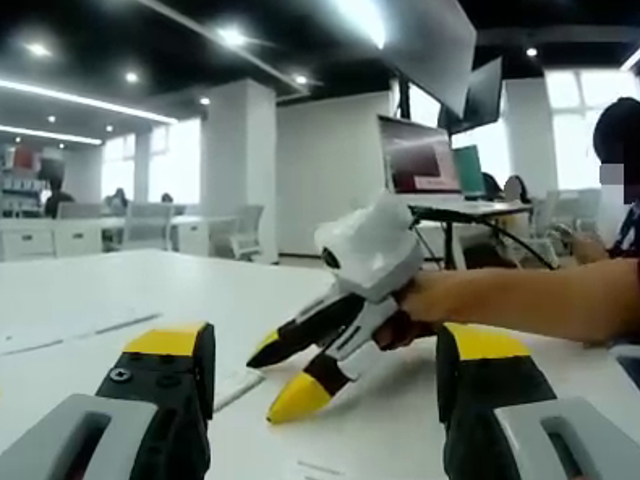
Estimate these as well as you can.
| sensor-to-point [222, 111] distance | 4.5 metres |
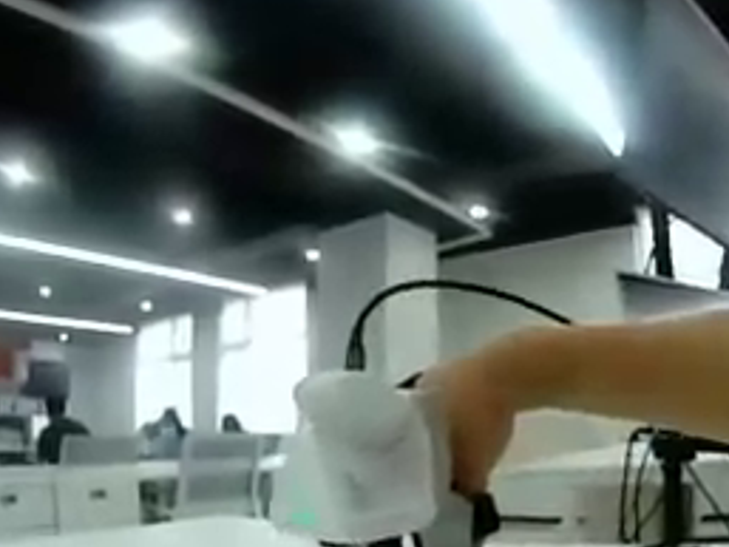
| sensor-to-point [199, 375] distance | 6.2 metres |
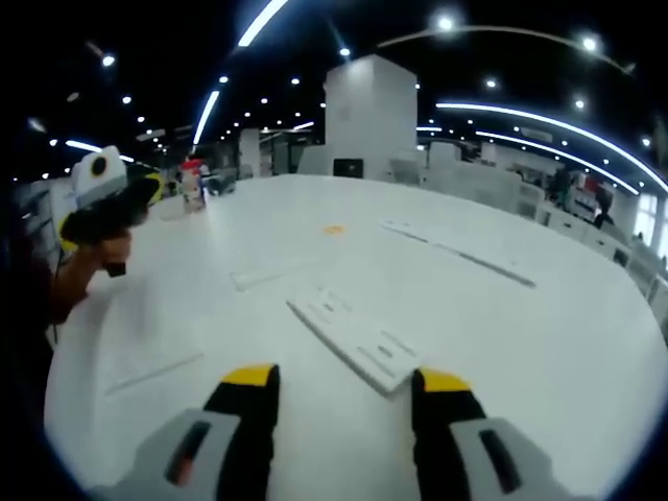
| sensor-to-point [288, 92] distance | 3.2 metres |
